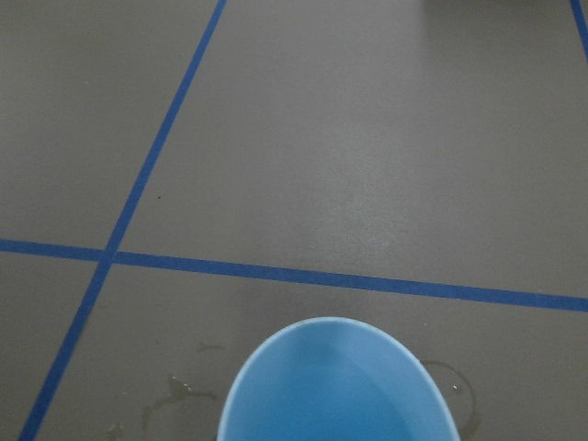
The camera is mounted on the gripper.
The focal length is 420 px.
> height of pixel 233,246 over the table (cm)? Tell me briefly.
Relative to the table, the height of pixel 233,246 is 0.0 cm.
